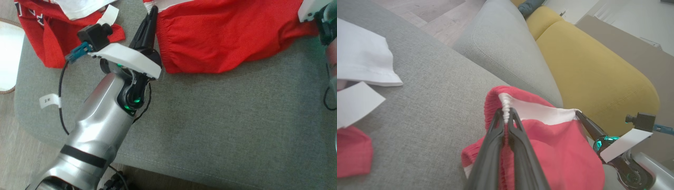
Range to the yellow backrest at (586, 66)?
A) 36.9cm
B) 19.2cm
C) 70.8cm
=> C
Distance of point (519, 57) from the lens?
A) 115.2cm
B) 54.5cm
=> B
how far apart point (536, 26) and the yellow backrest at (586, 66)
A) 78.2cm
B) 233.6cm
C) 162.2cm
D) 112.6cm
=> D
Which is the far one, point (536, 26) or point (556, 101)?
A) point (556, 101)
B) point (536, 26)
=> B
checking depth order, point (515, 41) or point (644, 25) nearer the camera?
A) point (515, 41)
B) point (644, 25)
=> A
